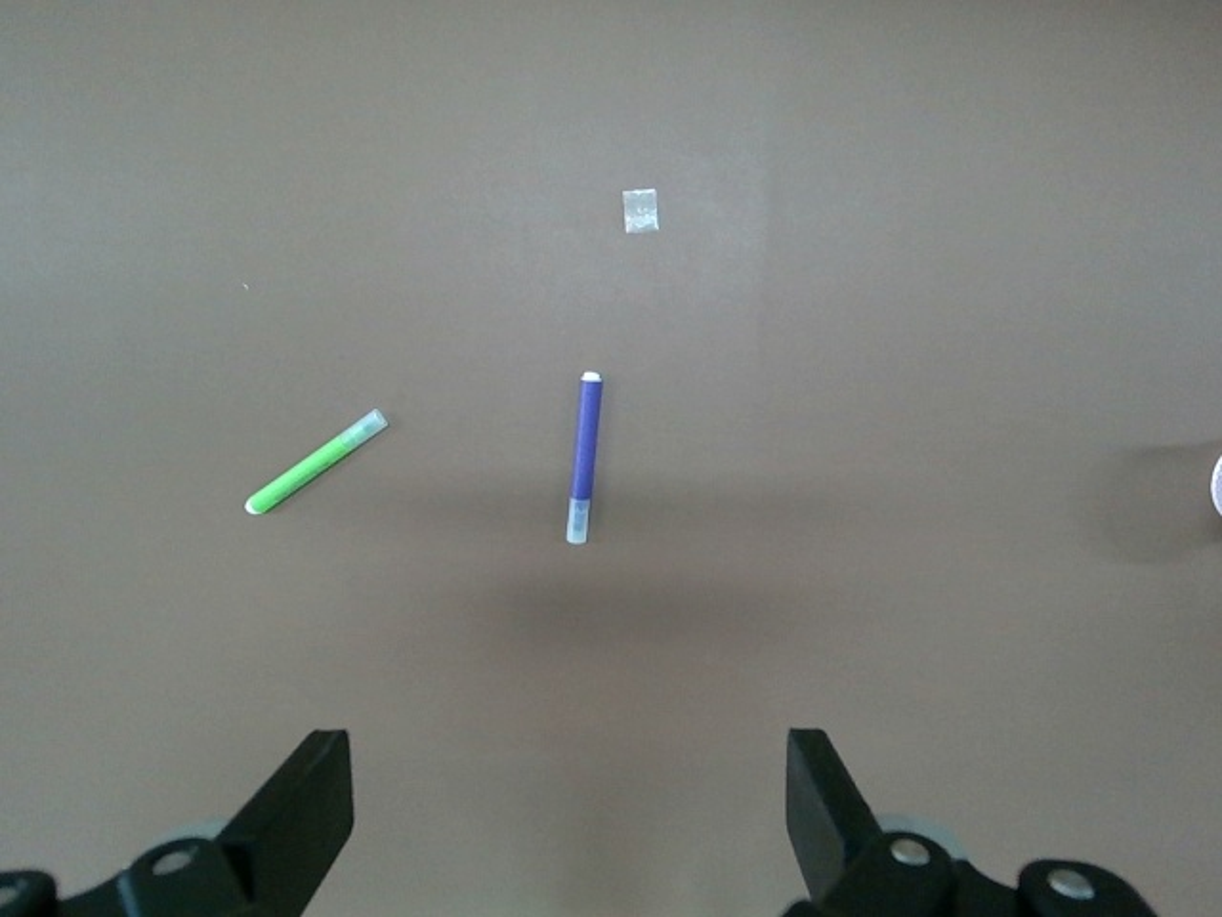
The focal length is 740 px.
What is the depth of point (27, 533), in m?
0.60
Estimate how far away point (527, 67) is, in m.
0.52
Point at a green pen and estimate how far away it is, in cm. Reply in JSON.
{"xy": [371, 425], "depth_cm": 57.0}
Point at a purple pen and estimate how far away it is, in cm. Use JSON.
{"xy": [592, 383], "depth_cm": 55.6}
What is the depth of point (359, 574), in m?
0.59
